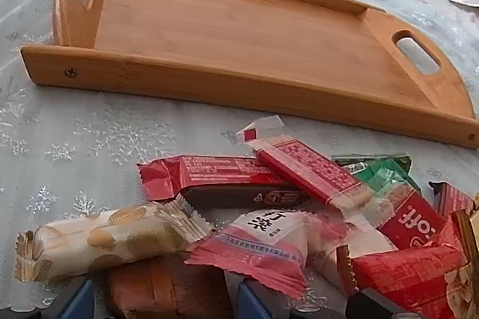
For the brown snack pack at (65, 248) versus the wooden tray at (167, 28) in the camera frame, the vertical direction is down.
If the wooden tray at (167, 28) were picked up and set down at the brown snack pack, it would have traveled across the image to the left.
versus the brown snack pack, the wooden tray at (167, 28) in camera depth: farther
